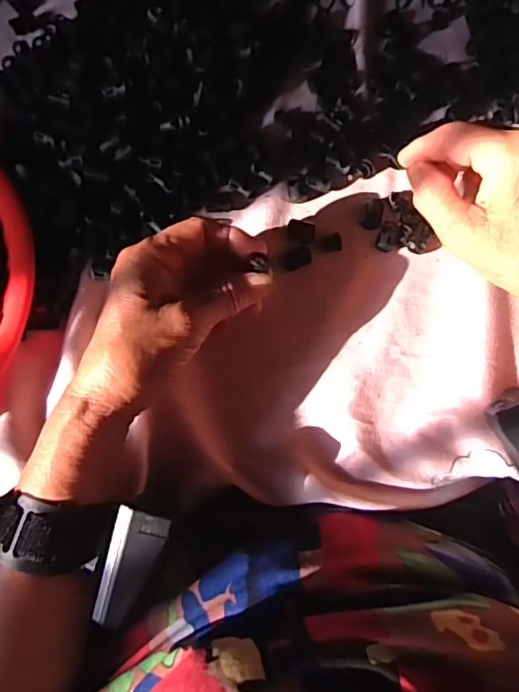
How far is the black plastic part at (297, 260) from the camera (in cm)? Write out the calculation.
Edge pixels: (283, 258), (312, 258)
Actual size ≈ 2.0 cm
Size in the image = 312 - 283 = 29 px
Focal length ≈ 540 px
Depth = focal length * actual size / size in the image = 540 * 2.0 / 29 = 37.2 cm
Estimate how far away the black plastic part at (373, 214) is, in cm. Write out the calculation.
Edge pixels: (376, 198), (369, 230)
Actual size ≈ 2.3 cm
Size in the image = sqrt((376 - 369)^2 + (230 - 198)^2) = 33 px
Depth = focal length * actual size / size in the image = 540 * 2.3 / 33 = 37.6 cm
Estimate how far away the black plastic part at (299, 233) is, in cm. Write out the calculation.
Edge pixels: (286, 230), (315, 230)
Actual size ≈ 2.1 cm
Size in the image = 315 - 286 = 29 px
Depth = focal length * actual size / size in the image = 540 * 2.1 / 29 = 39.1 cm
